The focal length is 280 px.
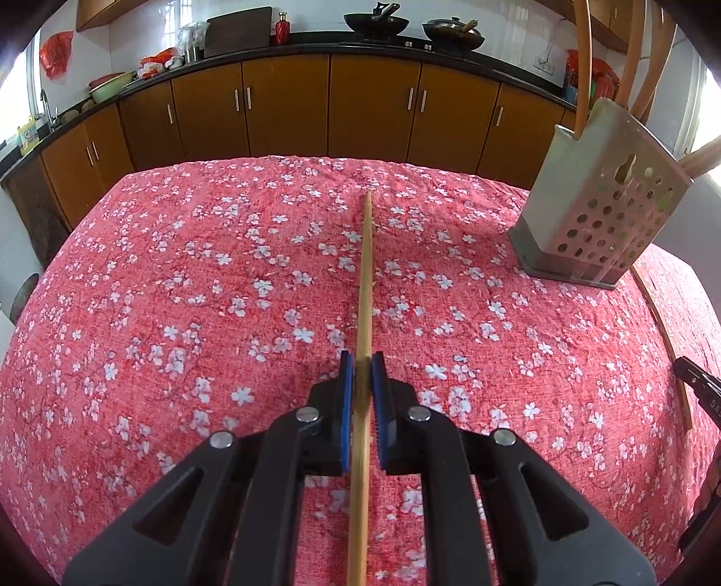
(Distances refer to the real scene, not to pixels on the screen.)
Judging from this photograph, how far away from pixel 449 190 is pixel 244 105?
3.869 feet

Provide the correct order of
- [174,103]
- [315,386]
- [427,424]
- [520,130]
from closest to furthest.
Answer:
[427,424] < [315,386] < [174,103] < [520,130]

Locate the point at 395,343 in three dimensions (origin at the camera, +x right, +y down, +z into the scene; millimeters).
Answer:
(19, 25, 139)

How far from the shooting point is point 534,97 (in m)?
0.865

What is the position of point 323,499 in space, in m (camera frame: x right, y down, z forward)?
(-0.014, 0.083, 0.089)

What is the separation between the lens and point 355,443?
0.344 ft

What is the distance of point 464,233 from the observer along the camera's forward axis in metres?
0.203

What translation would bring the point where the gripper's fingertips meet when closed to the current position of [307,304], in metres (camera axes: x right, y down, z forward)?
(-0.028, -0.030, 0.019)

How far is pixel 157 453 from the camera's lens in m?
0.088

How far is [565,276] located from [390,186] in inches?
6.73

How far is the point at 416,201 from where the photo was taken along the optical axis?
8.83 inches

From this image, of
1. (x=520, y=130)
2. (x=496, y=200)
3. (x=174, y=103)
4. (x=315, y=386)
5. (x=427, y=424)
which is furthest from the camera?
(x=520, y=130)

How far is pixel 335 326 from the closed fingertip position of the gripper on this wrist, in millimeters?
25

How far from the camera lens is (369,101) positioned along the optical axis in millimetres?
979

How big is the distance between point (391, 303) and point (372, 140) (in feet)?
3.963

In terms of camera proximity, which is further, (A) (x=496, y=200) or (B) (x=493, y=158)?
(B) (x=493, y=158)

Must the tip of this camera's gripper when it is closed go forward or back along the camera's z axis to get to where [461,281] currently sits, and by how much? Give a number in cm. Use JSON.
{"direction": "forward", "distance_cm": 4.0}

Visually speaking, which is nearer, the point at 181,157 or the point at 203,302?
the point at 203,302

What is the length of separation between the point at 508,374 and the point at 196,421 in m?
0.160

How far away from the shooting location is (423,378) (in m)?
0.127

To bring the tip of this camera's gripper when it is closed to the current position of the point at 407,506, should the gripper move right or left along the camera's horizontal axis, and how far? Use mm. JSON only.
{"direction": "right", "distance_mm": 20}

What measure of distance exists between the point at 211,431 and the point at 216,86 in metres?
1.346

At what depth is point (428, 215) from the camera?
8.35 inches

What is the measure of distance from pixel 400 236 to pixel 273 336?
0.111 metres

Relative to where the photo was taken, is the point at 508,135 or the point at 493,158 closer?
the point at 508,135

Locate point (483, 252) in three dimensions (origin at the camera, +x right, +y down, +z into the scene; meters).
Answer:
(0.092, -0.032, 0.191)

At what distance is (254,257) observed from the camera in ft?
0.559
